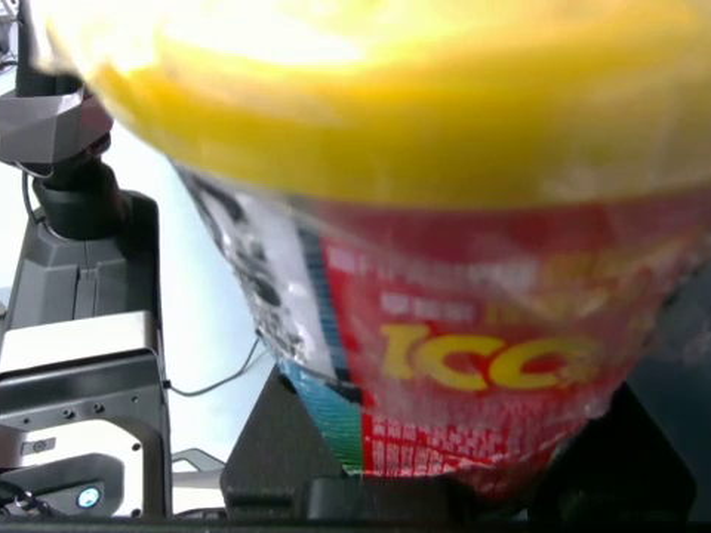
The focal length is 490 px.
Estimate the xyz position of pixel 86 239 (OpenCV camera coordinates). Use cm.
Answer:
(-32.5, -3.3, 60.7)

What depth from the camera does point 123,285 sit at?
578 mm

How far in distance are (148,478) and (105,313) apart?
0.191m

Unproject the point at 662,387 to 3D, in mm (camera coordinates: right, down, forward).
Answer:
(221, 87, 333)

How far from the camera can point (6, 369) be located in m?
0.492

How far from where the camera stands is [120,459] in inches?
18.08

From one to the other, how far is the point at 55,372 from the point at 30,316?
0.267ft

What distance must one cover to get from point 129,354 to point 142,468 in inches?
4.72

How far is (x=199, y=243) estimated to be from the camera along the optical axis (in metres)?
1.729

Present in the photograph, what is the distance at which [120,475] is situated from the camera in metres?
0.453

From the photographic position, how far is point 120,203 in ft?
2.040

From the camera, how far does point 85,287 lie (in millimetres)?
570

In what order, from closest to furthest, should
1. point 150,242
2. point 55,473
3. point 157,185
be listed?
point 55,473, point 150,242, point 157,185

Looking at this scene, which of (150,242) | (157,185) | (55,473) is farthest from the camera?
(157,185)

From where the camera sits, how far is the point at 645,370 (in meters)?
0.342

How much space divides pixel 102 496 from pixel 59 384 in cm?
12.6

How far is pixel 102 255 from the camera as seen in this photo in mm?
601

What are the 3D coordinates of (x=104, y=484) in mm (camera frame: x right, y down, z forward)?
(-226, 198, 450)

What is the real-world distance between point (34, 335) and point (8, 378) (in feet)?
0.159

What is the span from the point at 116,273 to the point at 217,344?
2.997ft

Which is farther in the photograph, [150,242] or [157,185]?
[157,185]
